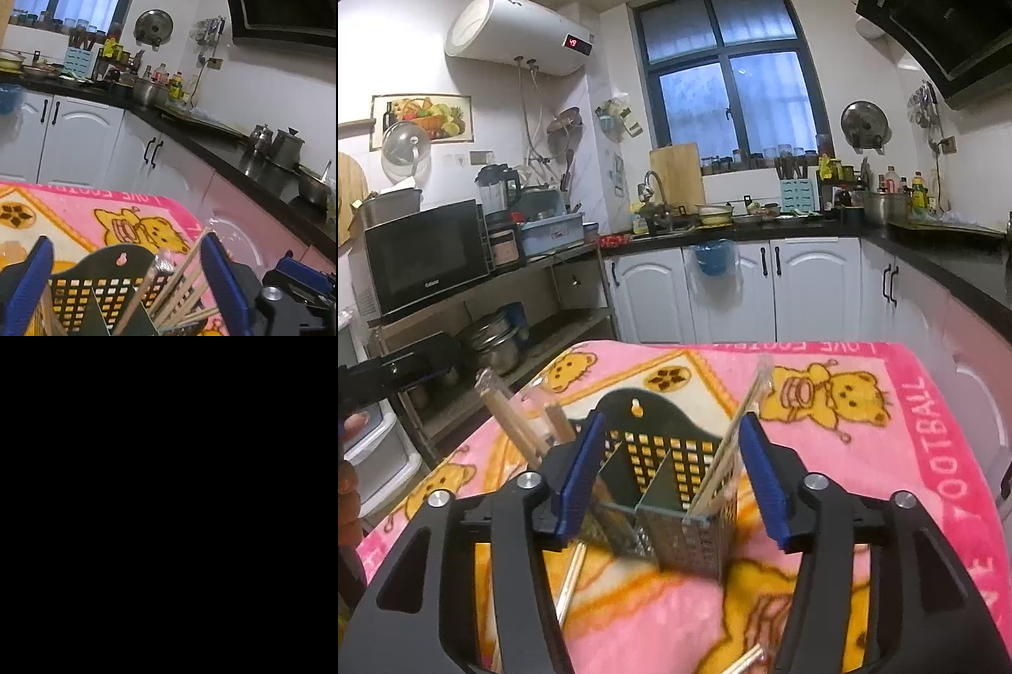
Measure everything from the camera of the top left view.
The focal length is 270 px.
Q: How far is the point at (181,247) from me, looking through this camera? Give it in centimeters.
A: Close to 58.7 centimeters.
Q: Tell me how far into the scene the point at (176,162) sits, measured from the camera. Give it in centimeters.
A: Looks like 101.0 centimeters.
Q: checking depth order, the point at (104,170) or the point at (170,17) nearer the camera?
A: The point at (104,170) is in front.
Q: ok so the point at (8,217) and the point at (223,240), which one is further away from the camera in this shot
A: That's the point at (223,240).
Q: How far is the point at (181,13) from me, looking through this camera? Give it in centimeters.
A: 190.4 centimeters.
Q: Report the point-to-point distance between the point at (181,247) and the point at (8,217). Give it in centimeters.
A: Best guess: 38.0 centimeters.
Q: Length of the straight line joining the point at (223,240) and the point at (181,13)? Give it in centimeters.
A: It's about 186.4 centimeters.
